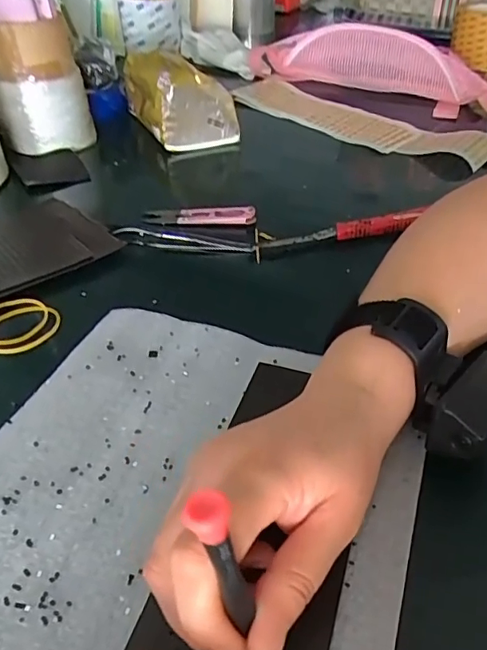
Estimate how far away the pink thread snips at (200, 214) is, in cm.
47.6
